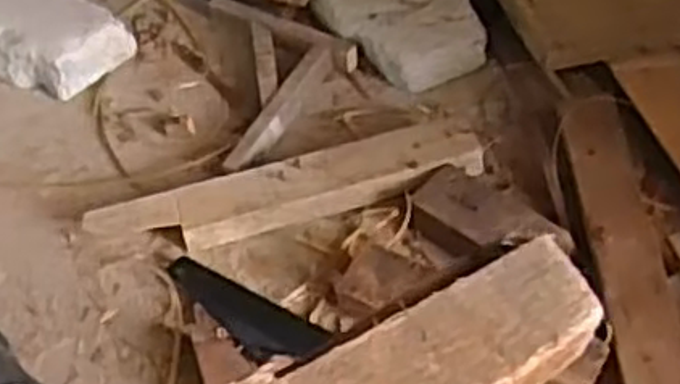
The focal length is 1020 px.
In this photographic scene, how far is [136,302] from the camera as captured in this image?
3.224 ft

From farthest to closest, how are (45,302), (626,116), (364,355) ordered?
(626,116)
(45,302)
(364,355)

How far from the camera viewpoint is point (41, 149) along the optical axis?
3.691 ft

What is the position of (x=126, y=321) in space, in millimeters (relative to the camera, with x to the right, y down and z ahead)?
(-204, 124, 972)

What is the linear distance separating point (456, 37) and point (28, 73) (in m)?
0.490

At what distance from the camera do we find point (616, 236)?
939mm

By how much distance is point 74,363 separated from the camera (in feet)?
3.084

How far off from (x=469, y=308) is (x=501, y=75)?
2.678 feet

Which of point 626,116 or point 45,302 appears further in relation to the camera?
point 626,116

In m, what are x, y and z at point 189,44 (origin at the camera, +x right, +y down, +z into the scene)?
(-0.180, -0.176, 1.217)

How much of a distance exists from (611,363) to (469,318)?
0.543 metres

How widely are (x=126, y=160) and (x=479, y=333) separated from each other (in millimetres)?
794

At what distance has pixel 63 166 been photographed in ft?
3.623

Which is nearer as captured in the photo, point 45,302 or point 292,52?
point 45,302

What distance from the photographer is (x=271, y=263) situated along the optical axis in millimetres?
1011

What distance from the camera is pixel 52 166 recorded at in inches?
43.55

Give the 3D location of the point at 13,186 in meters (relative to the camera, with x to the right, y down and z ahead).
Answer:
(-0.348, -0.006, 1.084)

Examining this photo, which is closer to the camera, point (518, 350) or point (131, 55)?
point (518, 350)

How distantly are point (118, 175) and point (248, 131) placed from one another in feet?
0.484

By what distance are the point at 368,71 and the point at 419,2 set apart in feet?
0.321

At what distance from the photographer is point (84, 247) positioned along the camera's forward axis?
1028 mm

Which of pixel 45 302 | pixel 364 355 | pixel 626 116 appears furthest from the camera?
pixel 626 116

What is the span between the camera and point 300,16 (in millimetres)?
1211
